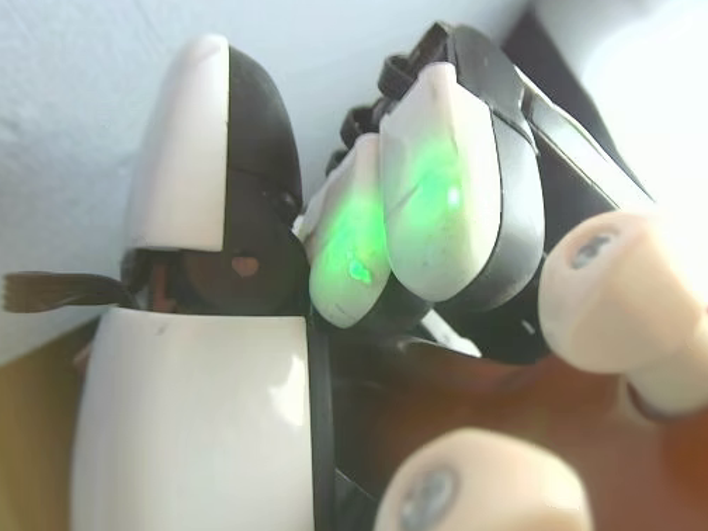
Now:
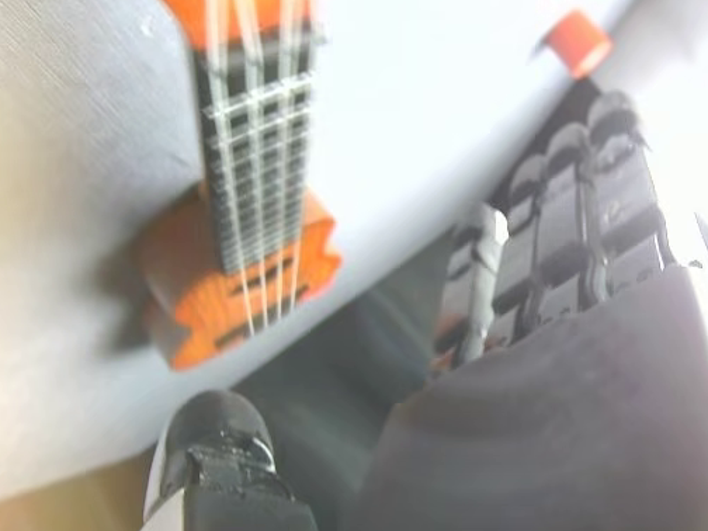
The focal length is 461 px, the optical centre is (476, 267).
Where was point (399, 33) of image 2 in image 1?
out of view
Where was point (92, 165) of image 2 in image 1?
out of view
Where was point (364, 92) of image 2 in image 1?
out of view
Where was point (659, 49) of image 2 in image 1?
out of view
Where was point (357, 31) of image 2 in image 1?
out of view
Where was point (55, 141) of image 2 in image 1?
out of view
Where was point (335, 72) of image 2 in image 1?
out of view
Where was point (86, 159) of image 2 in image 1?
out of view
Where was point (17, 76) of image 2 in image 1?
out of view
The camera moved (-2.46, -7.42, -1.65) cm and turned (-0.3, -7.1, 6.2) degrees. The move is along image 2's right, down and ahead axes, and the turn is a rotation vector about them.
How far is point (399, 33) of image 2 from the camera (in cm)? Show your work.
In image 1: out of view, so can't triangulate
Depth ≈ 19.0 cm
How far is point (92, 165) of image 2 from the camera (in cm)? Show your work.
In image 1: out of view, so can't triangulate
Depth ≈ 13.6 cm
